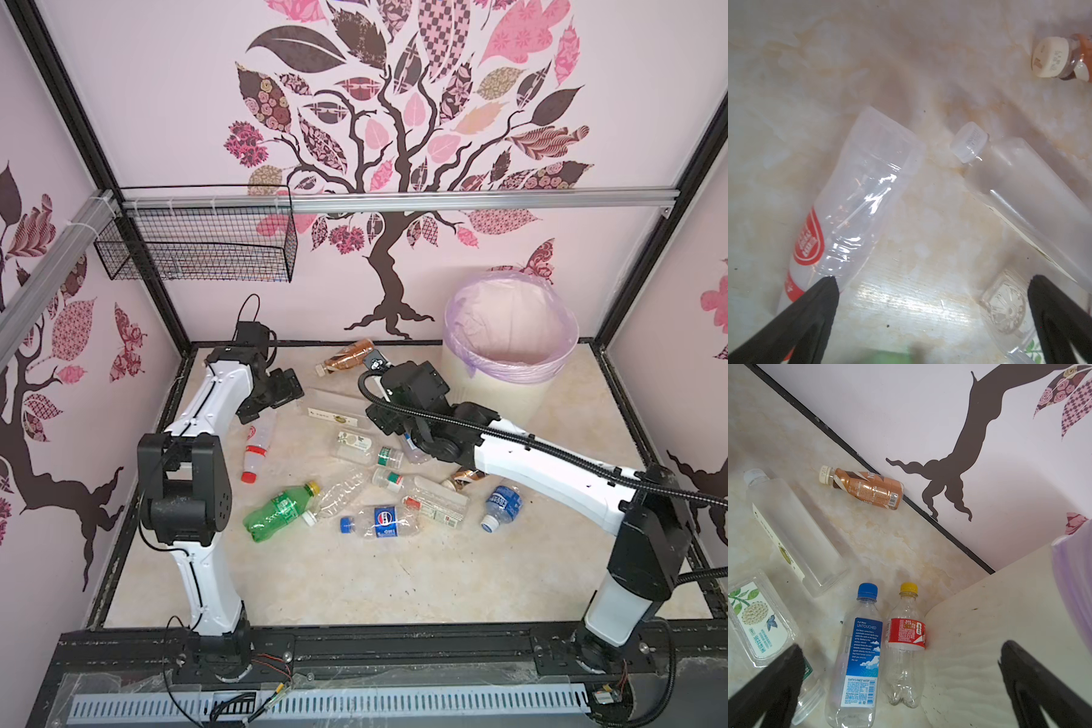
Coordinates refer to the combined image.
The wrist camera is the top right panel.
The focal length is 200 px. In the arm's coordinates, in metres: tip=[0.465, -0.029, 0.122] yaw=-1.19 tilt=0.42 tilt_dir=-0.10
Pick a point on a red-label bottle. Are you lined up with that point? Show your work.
Red-label bottle: pixel (858, 205)
Spot straight below the gripper: (906, 217)
Offset right in the picture ~ -0.039 m
Offset up in the picture ~ 0.025 m
Picture right, in the arm's axes = (cos(yaw), sin(yaw)) = (cos(-1.19), sin(-1.19)) = (0.372, -0.928)
Picture up, in the arm's axes = (-sin(yaw), cos(yaw)) = (0.928, 0.372)
Move = offset right * picture right + offset up * picture up = -0.039 * (0.372, -0.928) + 0.025 * (0.928, 0.372) = (0.009, 0.045) m
New position = tip + move = (0.465, -0.029) + (0.009, 0.045) = (0.474, 0.016) m
Length of the move = sqrt(0.009**2 + 0.045**2) = 0.046 m
Lined up (within 0.02 m)? 0.046 >= 0.02, so no
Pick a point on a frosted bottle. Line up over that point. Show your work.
Frosted bottle: pixel (1040, 214)
Spot straight below the gripper: (906, 217)
Offset right in the picture ~ 0.110 m
Offset up in the picture ~ 0.010 m
Picture right, in the arm's axes = (cos(yaw), sin(yaw)) = (cos(-1.19), sin(-1.19)) = (0.372, -0.928)
Picture up, in the arm's axes = (-sin(yaw), cos(yaw)) = (0.928, 0.372)
Move = offset right * picture right + offset up * picture up = 0.110 * (0.372, -0.928) + 0.010 * (0.928, 0.372) = (0.050, -0.098) m
New position = tip + move = (0.465, -0.029) + (0.050, -0.098) = (0.515, -0.127) m
Length of the move = sqrt(0.050**2 + (-0.098)**2) = 0.110 m
Lined up already (within 0.02 m)? 0.110 >= 0.02, so no
